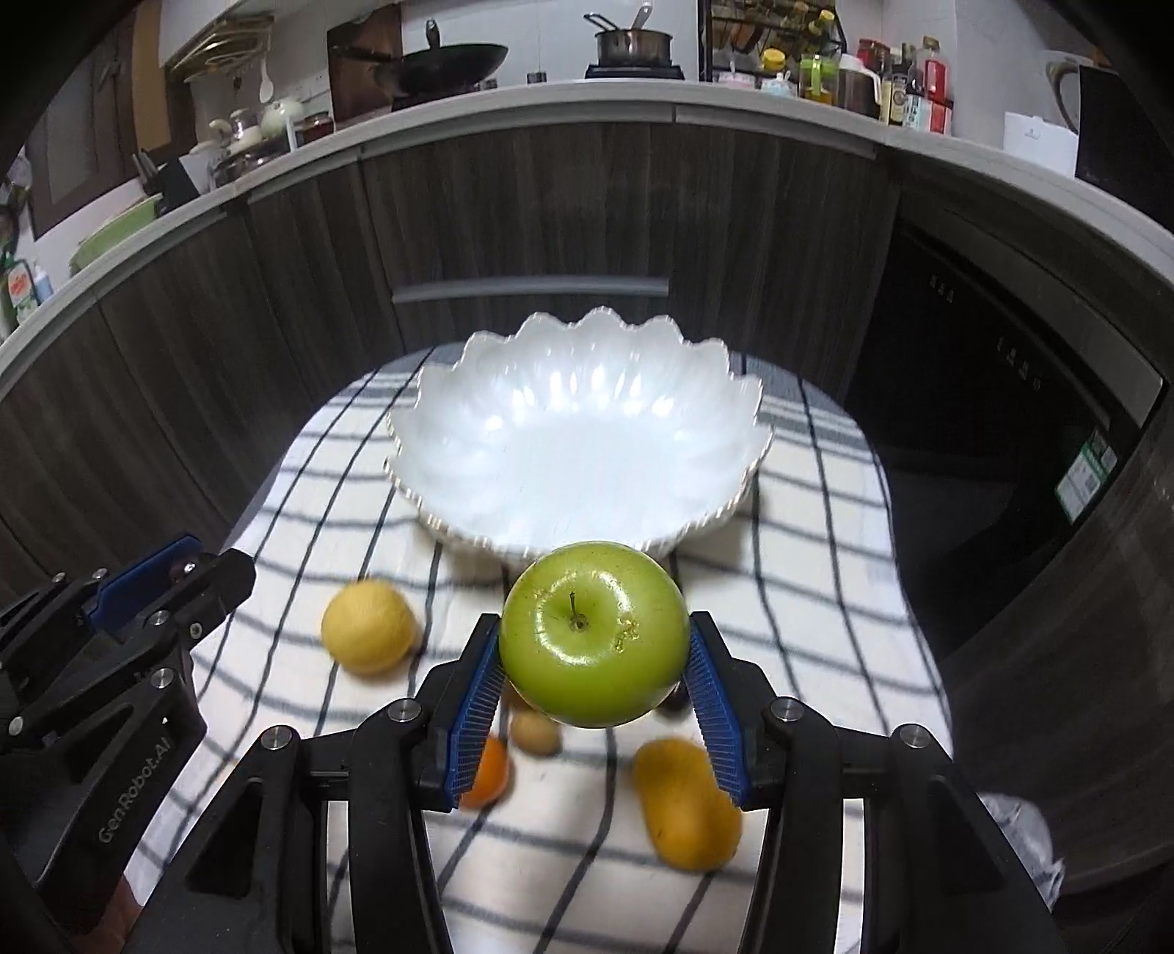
Input: To move the view from the lemon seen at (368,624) over to the green apple, should the frame pan left or right?
Output: Right.
Input: To protect a centred gripper from the lemon, on which side should a bumper pad go, right or left?
Output: Left.
Input: A robot ignoring depth compares the image sizes of the green apple and the lemon. Would it overestimate or underestimate the true size of the green apple relative to the lemon?
Output: Overestimate.
Input: Moving at the same steady speed straight from the camera, which could the gripper reach first, the green apple or the lemon?
Output: The green apple.
